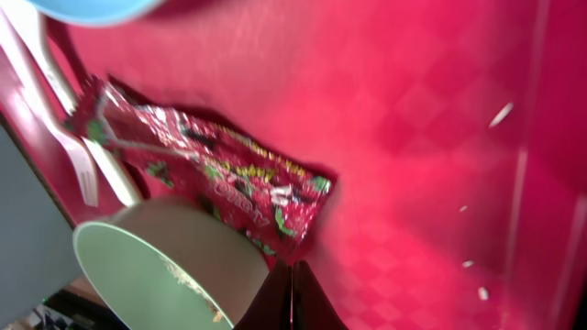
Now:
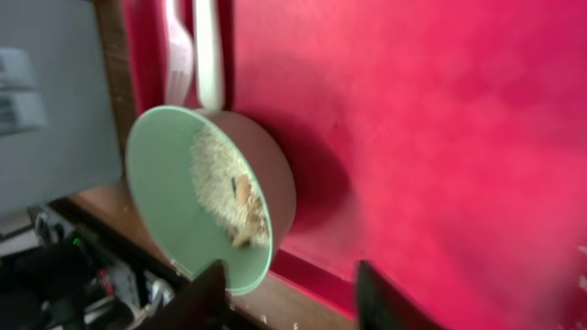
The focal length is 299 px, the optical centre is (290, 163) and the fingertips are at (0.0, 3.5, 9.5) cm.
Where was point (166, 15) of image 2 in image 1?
[50, 130]
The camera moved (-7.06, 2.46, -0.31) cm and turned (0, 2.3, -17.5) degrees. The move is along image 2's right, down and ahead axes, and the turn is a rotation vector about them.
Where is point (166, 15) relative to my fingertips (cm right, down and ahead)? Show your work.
In image 1: (50, 130)
Lens distortion: small
Corrected for the turn = (50, 130) rotated by (0, -2.3, 17.5) degrees = (52, 54)
Disparity in x = 52 - 166 = -114 px
Pixels from centre = 52 - 290 = -238 px
Depth = (focal length * move right - pixels from centre * move ahead) / disparity = (299 * (-7.06) - (-238) * (-0.31)) / (-114) = (-2110.94 - 73.78) / (-114) = -2184.72 / (-114) = 19.2 cm
Right of the camera ≈ -8.0 cm
Down from the camera ≈ -9.7 cm
From the fingertips = (right, down, depth) - fingertips = (-8.0, -9.7, 19.2) - (0.0, 3.5, 9.5) = (-8.0, -13.2, 9.7) cm
Would the fingertips close on that exact spot? no
